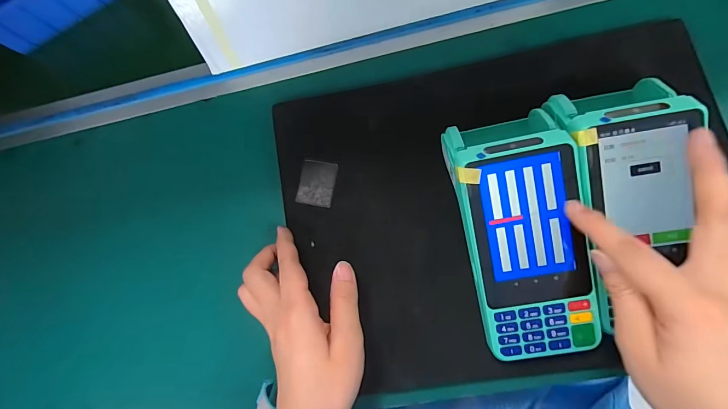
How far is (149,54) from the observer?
1.399 feet

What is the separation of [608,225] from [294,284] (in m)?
0.20

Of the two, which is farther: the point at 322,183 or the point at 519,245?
the point at 322,183

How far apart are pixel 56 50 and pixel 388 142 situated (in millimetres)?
359

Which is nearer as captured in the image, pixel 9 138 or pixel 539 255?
pixel 539 255

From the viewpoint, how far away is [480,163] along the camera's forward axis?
23.0 centimetres

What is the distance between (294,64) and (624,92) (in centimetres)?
27.9

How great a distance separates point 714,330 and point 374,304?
19.2 centimetres

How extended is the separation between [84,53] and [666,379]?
55.6cm

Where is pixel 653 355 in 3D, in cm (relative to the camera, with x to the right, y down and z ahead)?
(15.1, 7.9, 18.5)

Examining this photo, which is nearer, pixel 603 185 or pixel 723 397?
pixel 723 397

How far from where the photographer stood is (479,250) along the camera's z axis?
0.24 meters

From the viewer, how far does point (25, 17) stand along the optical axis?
1.086ft

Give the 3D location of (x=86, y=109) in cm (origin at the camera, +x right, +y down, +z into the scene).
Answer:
(-27.0, -9.3, 34.5)

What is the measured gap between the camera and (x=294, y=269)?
256mm

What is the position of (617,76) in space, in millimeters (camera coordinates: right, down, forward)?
(200, -101, 279)

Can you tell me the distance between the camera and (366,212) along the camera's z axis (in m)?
0.29

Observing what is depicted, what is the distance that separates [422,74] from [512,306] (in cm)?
20.5

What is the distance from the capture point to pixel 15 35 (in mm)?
336

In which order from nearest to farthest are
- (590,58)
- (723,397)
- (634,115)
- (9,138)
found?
1. (723,397)
2. (634,115)
3. (590,58)
4. (9,138)

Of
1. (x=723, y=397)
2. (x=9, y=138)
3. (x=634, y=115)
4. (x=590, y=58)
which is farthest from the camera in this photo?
(x=9, y=138)

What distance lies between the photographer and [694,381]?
0.17 metres

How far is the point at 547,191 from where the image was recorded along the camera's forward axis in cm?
23.0
